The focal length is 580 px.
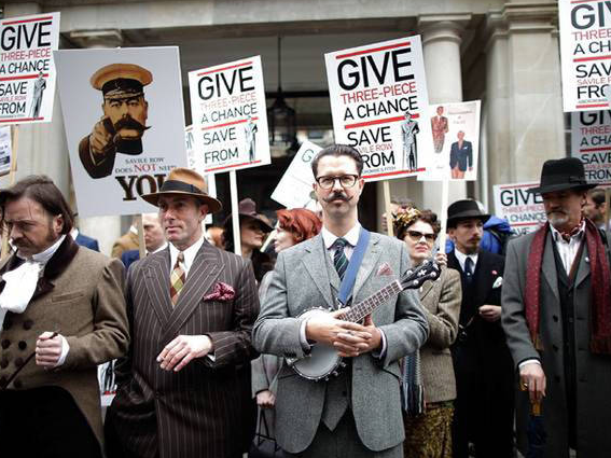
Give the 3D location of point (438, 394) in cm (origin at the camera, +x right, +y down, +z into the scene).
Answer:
(86, 108, 380)

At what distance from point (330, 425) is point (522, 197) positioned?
19.9ft

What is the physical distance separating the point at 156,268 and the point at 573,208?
2614mm

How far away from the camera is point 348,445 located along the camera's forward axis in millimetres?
2733

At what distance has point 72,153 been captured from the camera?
4.11 meters

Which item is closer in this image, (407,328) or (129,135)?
(407,328)

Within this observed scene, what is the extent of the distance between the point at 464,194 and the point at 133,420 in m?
7.63

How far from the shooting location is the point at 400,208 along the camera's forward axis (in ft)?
16.3

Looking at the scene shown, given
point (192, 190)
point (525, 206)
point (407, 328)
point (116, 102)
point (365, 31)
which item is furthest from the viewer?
point (365, 31)

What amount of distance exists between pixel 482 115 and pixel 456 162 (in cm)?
715

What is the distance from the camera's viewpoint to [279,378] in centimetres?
291

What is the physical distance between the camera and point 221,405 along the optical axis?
3.10m

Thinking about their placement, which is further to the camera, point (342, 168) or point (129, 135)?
point (129, 135)

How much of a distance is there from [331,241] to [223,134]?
10.4 feet

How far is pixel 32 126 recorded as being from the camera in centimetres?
1050

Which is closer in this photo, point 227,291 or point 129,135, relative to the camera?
point 227,291

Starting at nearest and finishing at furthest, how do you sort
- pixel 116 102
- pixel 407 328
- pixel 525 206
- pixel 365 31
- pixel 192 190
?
pixel 407 328 → pixel 192 190 → pixel 116 102 → pixel 525 206 → pixel 365 31

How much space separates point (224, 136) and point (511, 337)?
3397 mm

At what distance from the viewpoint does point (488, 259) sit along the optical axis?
16.5 feet

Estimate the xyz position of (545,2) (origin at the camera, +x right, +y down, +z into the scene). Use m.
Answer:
(4.01, -3.78, 9.79)

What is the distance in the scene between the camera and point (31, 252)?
308cm

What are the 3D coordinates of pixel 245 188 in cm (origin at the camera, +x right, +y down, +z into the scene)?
(-154, -105, 1490)

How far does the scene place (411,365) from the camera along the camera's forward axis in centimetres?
352
